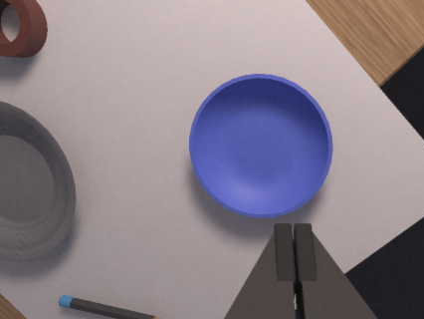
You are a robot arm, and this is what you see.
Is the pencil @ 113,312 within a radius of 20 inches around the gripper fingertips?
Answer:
yes
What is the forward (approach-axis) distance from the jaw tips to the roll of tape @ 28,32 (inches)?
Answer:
8.1 inches
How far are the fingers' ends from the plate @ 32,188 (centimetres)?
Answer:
30.0 centimetres
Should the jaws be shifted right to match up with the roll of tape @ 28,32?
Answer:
no
